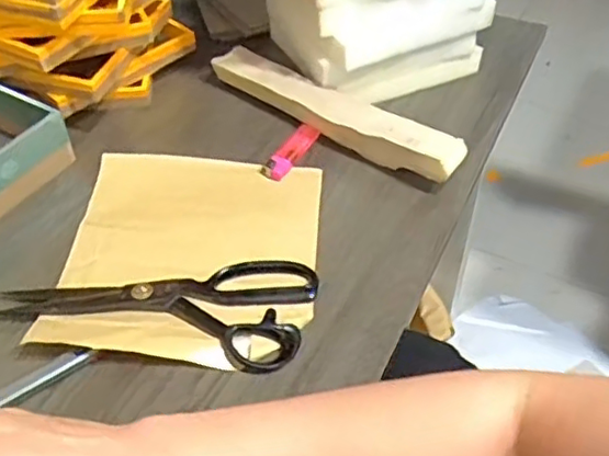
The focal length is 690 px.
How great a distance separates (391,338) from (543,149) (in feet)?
4.608

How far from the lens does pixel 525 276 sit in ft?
4.861

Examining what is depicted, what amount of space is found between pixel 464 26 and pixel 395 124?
5.99 inches

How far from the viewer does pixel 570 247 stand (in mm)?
1614

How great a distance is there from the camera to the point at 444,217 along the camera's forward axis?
0.590 metres

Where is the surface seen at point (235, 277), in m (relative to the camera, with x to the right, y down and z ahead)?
(-0.055, 0.040, 0.544)

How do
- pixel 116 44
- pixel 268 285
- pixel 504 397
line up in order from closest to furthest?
pixel 504 397 → pixel 268 285 → pixel 116 44

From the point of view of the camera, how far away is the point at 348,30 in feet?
2.114

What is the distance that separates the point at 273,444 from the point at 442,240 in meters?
0.259

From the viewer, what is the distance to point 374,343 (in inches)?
19.73

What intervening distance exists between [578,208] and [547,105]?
0.363 metres

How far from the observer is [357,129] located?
2.069ft

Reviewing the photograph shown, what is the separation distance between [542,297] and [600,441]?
1.234 metres

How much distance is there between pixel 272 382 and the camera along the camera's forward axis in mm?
485

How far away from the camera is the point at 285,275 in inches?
21.44

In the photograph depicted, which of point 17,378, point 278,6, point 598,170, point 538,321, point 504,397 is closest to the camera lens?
point 504,397

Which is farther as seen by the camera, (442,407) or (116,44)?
(116,44)

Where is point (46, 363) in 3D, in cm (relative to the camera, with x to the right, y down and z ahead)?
(-18.5, 9.7, 49.3)

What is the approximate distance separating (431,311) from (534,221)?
2.355 ft

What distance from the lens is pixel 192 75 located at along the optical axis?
765 mm

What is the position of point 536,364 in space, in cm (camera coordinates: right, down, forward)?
(45.3, 26.8, 134.9)

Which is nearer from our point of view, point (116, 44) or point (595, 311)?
point (116, 44)

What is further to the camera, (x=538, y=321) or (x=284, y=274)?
(x=538, y=321)
